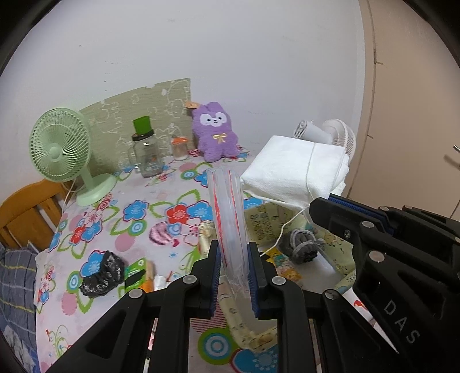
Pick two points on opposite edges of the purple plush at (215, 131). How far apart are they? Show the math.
Real size ≈ 12.0 cm
Endpoints: (196, 137), (231, 126)
Size in the image = sqrt((231 - 196)^2 + (137 - 126)^2) = 37 px
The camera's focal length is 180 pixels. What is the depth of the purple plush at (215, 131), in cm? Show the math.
Depth = focal length * real size / size in the image = 180 * 12.0 / 37 = 58.4 cm
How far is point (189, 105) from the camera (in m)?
0.547
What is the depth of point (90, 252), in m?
0.290
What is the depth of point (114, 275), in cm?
23.0
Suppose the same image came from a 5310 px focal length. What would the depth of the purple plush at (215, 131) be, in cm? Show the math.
Depth = focal length * real size / size in the image = 5310 * 12.0 / 37 = 1722.2 cm
